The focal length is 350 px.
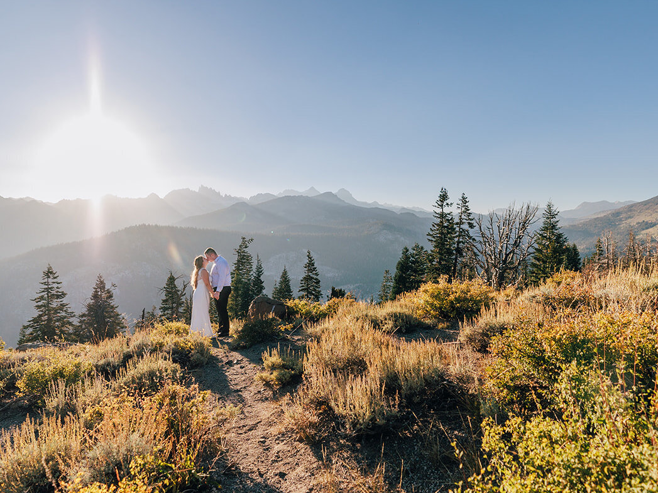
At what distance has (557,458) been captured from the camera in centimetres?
192

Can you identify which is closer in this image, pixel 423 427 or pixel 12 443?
pixel 423 427

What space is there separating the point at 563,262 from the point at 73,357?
46.6m

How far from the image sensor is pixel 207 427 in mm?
4517

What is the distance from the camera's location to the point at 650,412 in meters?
2.20

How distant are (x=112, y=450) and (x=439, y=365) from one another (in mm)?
4125

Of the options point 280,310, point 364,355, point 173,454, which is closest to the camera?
point 173,454

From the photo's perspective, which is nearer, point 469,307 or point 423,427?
point 423,427

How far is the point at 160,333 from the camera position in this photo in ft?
32.2

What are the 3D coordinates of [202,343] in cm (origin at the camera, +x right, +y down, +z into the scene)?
(-302, 243, 856)

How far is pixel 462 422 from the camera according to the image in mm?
4078

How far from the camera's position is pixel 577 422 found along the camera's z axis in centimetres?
231

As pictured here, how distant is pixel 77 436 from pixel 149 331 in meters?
7.03

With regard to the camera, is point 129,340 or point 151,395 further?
point 129,340

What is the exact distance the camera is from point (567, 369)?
3.17m

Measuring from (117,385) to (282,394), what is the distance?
2762mm

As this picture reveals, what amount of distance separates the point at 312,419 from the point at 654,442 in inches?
147

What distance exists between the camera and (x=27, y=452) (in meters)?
3.69

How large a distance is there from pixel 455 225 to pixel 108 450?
33.8 m

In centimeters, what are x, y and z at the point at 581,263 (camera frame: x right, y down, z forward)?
(3789, 293, 5026)

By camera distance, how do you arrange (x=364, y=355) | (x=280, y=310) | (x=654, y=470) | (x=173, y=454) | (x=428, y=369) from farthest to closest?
(x=280, y=310) → (x=364, y=355) → (x=428, y=369) → (x=173, y=454) → (x=654, y=470)

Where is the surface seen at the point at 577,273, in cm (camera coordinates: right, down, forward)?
(723, 86, 975)

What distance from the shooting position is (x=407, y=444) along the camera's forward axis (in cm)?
399
